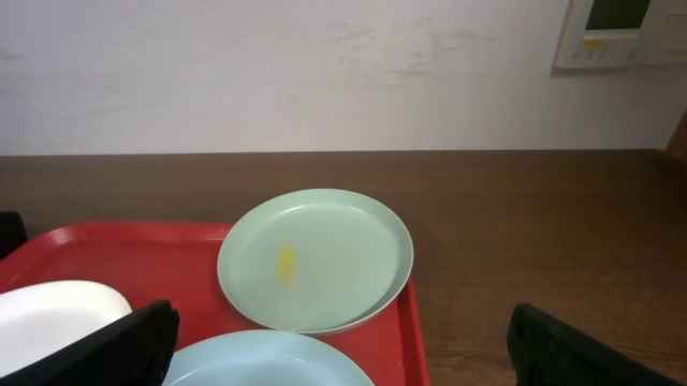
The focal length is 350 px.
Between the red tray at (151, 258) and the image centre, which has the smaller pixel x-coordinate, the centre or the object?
the object

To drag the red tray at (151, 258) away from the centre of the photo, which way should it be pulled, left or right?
left

